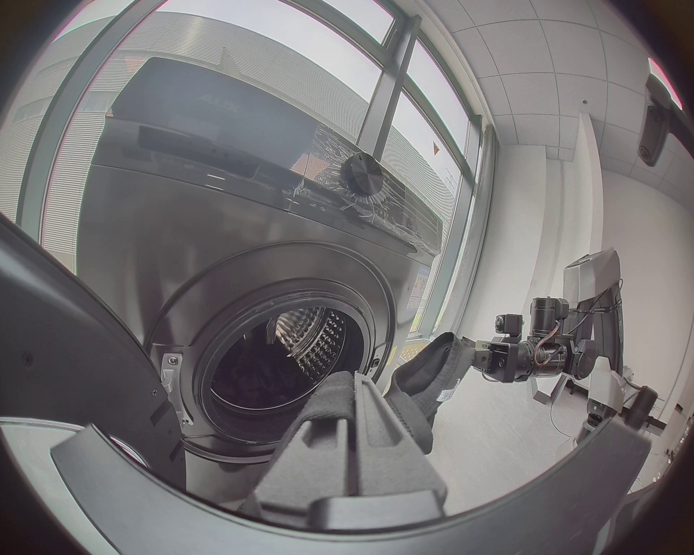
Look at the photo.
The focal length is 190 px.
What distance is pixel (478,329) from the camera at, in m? Looks like 2.043 meters.
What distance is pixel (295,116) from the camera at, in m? Looks like 0.167 meters.
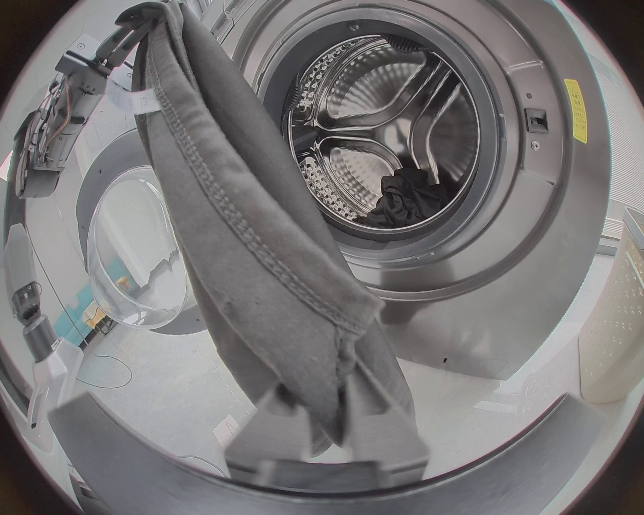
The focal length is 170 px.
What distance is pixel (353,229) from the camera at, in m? Looks like 0.321 meters.
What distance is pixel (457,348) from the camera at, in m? Looks like 0.246 meters.
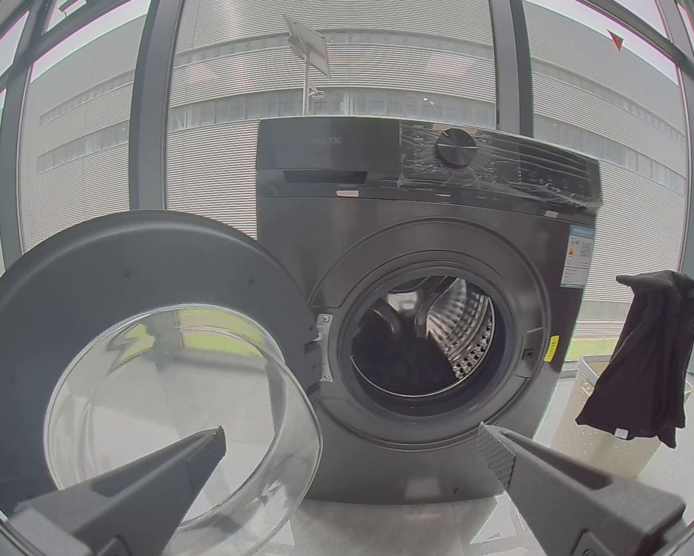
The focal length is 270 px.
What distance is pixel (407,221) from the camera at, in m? Looks like 0.394 meters.
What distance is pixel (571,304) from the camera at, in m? Looks like 0.411 meters.
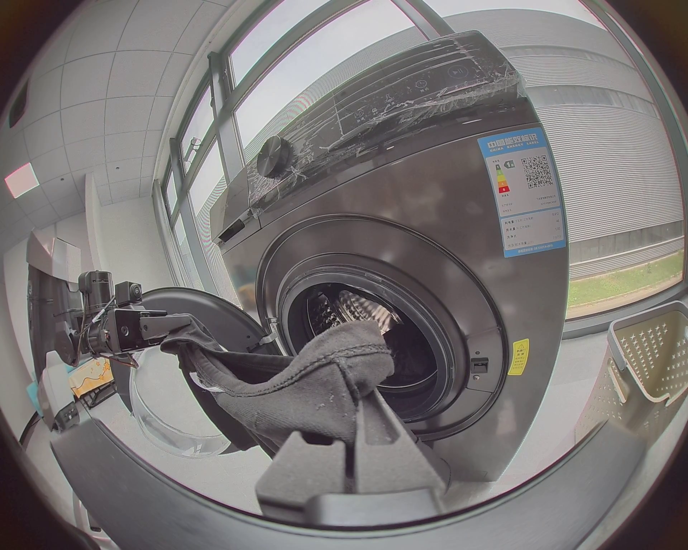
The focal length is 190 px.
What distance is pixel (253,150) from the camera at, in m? Looks like 1.143 meters.
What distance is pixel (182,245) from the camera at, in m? Looks like 2.531 meters.
